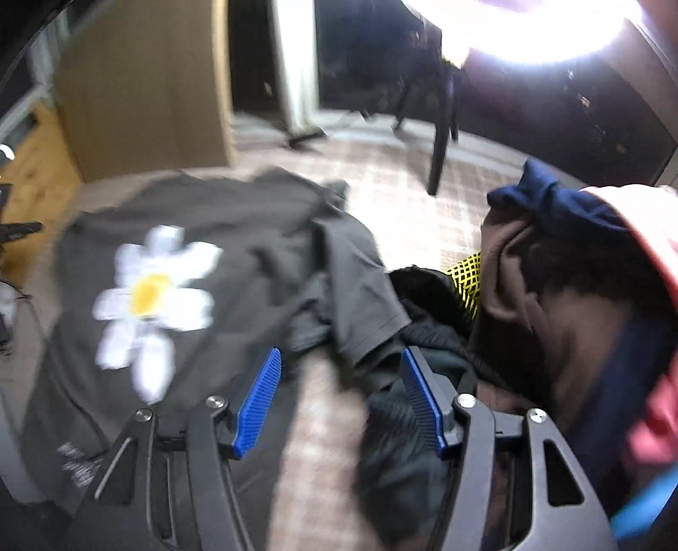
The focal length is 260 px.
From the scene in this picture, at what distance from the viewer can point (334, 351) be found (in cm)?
25.1

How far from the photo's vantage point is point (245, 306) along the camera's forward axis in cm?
26.8

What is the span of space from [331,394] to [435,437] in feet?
0.583

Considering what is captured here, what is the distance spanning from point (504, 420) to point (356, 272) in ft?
0.663

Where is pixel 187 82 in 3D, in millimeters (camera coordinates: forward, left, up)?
(277, 246, 329)

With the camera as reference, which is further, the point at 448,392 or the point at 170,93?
the point at 170,93

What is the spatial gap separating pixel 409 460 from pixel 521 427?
0.128 meters

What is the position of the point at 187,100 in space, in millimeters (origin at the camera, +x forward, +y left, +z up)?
(303, 253, 306)

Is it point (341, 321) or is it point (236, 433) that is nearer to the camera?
point (236, 433)

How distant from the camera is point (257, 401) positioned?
0.270 feet

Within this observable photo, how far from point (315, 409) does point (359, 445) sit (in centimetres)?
5.3

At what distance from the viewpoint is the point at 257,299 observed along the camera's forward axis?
0.271m

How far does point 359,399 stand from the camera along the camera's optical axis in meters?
0.226

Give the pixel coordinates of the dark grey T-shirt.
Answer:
(237, 237)

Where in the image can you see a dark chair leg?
(438, 148)

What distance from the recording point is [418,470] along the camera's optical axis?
146 millimetres

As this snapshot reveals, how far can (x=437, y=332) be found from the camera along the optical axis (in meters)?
0.215

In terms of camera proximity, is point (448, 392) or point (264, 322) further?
point (264, 322)

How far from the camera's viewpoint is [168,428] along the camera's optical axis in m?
0.060
